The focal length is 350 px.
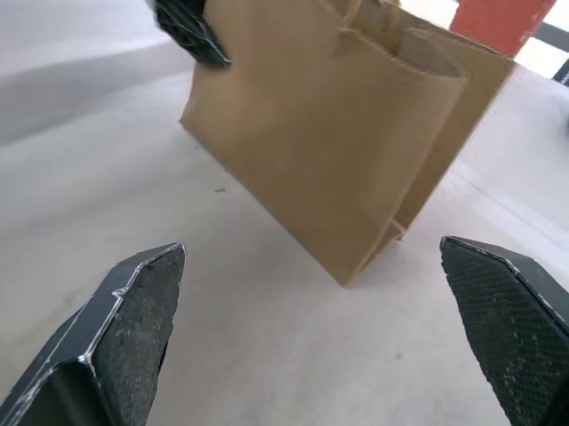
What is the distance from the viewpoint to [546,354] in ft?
0.20

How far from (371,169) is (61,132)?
0.24 m

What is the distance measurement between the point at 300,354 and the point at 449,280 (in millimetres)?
109

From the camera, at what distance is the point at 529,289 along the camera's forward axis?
0.07 m

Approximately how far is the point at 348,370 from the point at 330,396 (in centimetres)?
1.8

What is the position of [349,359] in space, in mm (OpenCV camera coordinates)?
(38, 80, 189)

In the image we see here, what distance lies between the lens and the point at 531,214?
1.038 ft

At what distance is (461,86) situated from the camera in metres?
0.15

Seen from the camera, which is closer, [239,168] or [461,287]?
[461,287]

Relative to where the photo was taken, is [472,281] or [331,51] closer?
[472,281]

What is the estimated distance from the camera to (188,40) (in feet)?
0.78

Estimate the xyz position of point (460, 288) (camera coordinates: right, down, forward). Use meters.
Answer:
(0.047, 0.020, 0.092)

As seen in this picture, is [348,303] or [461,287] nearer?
[461,287]

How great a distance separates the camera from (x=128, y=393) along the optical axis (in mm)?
64

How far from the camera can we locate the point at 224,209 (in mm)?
255

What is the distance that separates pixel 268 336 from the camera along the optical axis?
188 millimetres

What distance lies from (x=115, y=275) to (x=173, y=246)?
0.03 meters

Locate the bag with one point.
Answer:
[329,151]
